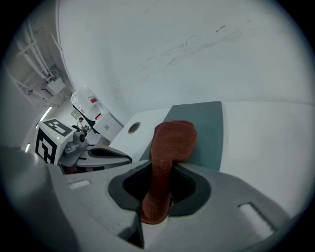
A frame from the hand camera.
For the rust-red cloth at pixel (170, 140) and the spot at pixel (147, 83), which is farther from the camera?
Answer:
The spot at pixel (147, 83).
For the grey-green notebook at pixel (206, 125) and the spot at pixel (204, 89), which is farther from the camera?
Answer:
The spot at pixel (204, 89).
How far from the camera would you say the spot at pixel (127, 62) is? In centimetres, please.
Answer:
23.4 cm.
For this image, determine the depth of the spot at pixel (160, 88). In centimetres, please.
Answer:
25.8 cm.
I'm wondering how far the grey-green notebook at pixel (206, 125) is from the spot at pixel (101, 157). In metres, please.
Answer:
0.220 m.
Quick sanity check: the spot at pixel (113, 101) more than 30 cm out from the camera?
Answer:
Yes.
